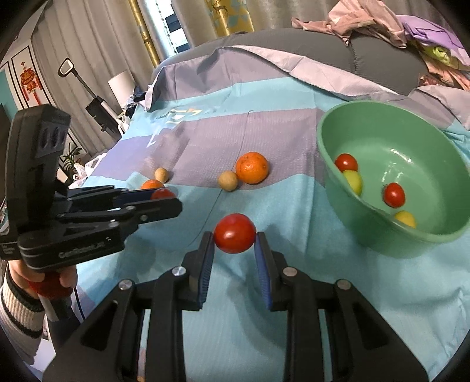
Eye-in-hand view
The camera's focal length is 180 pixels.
Q: Please say whether the small yellow fruit located at <227, 181> is too wide for gripper fingers that open to 0.014m. Answer in JSON.
A: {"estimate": true}
Q: If we moved the tan round fruit located at <160, 174> instead of the camera, which way sideways would it need to go to be horizontally centred in the photo? Answer in JSON.
A: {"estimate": "right"}
